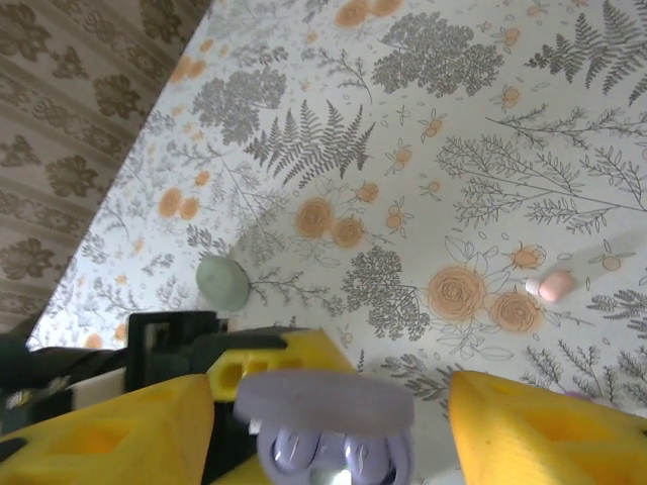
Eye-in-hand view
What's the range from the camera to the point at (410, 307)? approximately 11.9 inches
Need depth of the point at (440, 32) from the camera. approximately 14.4 inches
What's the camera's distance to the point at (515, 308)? approximately 10.5 inches
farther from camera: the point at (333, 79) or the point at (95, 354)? the point at (333, 79)
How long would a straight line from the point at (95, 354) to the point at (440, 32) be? approximately 14.9 inches
